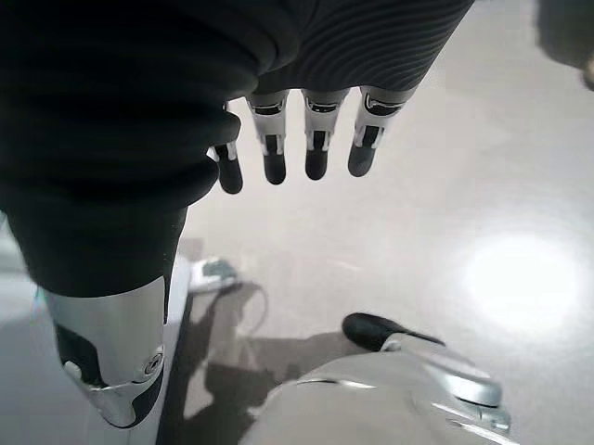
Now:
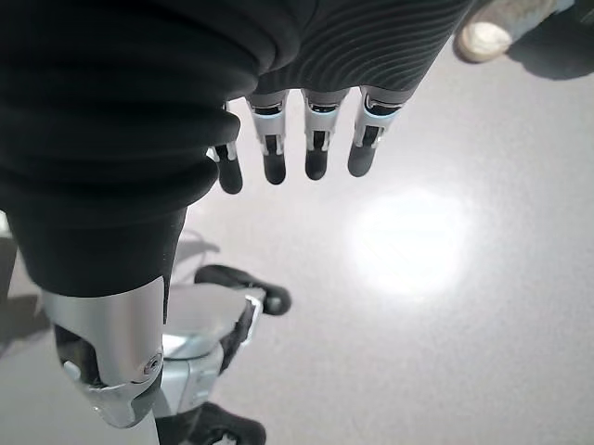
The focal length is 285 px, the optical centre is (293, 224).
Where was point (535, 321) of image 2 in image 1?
out of view
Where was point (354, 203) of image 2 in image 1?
[516, 239]
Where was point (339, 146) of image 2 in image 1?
[489, 181]
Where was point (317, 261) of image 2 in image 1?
[479, 303]
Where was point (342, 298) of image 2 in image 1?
[515, 345]
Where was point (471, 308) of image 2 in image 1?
out of view
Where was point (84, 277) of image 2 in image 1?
on the gripper
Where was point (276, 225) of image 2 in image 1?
[426, 265]
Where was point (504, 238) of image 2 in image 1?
out of view
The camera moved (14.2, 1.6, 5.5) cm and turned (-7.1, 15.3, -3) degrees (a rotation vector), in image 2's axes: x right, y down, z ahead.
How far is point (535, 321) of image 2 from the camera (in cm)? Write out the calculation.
Same point in image 1: out of view, so can't triangulate
Depth by eye ≈ 56.0 cm
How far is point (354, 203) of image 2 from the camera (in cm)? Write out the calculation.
Same point in image 1: (516, 239)
Lens distortion: small
Corrected for the turn = (516, 239) rotated by (7.1, -15.3, 3) degrees = (412, 212)
Shift in x = 412 - 354 = 58 px
Pixels from centre = 412 - 293 = 119 px
Depth = (focal length * move right - pixels from centre * move ahead) / shift = (285 * 14.2 - 119 * 5.5) / 58 = (4047 - 654.5) / 58 = 3392.5 / 58 = 58.5 cm
